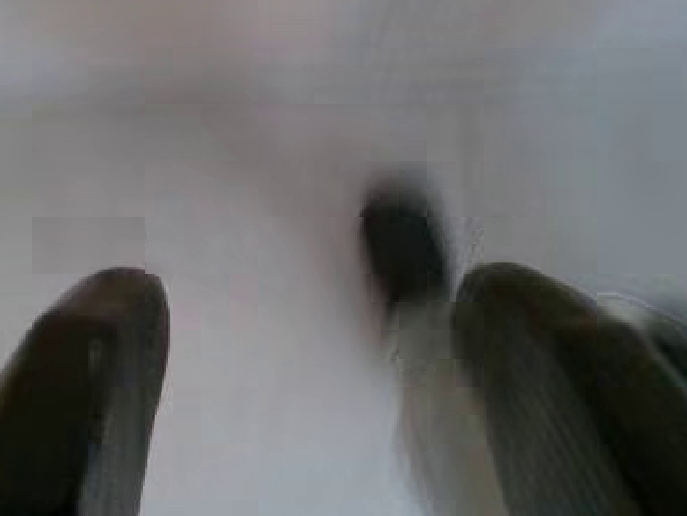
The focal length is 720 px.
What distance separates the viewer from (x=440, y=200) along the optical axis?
25.16 inches

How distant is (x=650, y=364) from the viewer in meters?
0.08

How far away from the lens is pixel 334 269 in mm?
632

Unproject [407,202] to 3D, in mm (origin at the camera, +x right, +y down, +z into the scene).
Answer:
(55, -49, 632)

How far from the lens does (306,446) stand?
2.090 ft

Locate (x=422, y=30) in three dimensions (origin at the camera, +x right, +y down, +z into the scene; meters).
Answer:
(0.053, -0.154, 0.484)

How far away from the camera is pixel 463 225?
64.0cm

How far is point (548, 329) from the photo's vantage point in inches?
3.14

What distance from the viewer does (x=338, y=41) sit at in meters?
0.49

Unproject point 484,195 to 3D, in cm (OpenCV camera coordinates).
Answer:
(12.3, -5.5, 64.2)

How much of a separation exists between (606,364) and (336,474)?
1.955 ft

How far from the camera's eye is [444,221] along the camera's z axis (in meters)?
0.64

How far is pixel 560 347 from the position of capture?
7.6 centimetres
